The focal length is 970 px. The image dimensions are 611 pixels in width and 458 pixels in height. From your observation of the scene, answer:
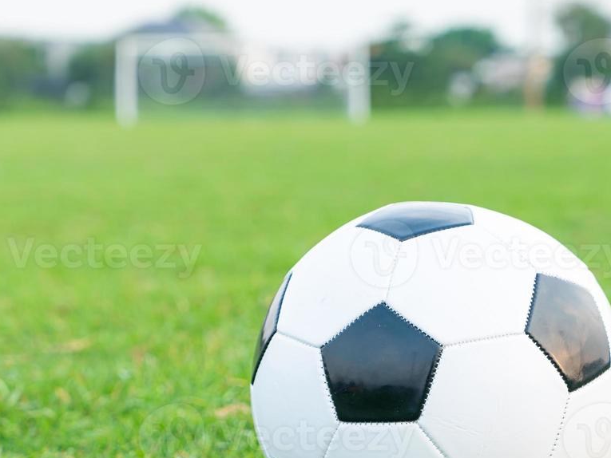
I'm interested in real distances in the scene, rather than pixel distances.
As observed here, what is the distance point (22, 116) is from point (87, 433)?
40.8 meters

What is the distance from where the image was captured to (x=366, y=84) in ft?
131

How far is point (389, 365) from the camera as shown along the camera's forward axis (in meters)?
2.20

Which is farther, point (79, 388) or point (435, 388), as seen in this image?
point (79, 388)

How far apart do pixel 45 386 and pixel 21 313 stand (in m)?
1.47

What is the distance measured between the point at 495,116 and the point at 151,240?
32870 millimetres

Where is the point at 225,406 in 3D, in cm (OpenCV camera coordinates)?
(-29, 65, 354)

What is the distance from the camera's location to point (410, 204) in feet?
8.51

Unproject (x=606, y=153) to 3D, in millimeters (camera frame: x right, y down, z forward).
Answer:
(4751, -1183, 15935)

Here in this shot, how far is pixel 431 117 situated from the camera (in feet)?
127

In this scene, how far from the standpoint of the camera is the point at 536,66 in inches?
1781

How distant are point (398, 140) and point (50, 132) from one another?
10.5 metres

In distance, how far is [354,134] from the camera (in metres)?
23.9

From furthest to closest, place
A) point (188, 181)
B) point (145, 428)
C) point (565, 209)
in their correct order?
point (188, 181), point (565, 209), point (145, 428)

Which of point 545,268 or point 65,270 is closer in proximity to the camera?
point 545,268

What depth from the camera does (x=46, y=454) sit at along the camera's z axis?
10.1 ft

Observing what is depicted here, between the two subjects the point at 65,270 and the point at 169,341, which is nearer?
the point at 169,341

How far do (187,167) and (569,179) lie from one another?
5.54m

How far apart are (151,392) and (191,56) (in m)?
36.4

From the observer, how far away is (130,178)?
41.3ft

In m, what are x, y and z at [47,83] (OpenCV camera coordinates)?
(-12.67, -7.17, 47.28)

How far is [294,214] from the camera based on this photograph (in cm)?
875

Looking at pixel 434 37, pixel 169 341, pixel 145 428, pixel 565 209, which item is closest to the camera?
pixel 145 428
